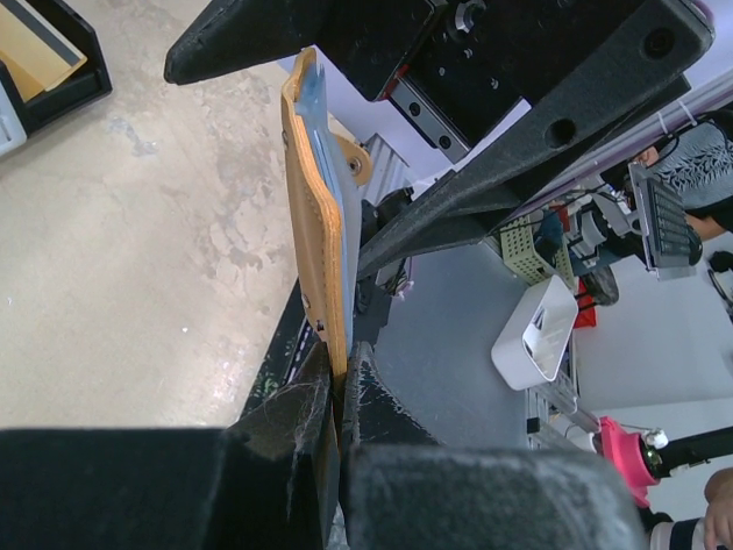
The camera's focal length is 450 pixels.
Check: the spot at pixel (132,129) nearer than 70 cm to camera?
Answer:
yep
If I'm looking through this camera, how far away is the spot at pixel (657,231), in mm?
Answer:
709
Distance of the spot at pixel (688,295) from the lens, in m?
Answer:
2.63
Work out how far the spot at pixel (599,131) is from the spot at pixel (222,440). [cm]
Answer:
15
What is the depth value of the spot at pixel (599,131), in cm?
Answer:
14
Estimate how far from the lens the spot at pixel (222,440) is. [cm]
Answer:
3
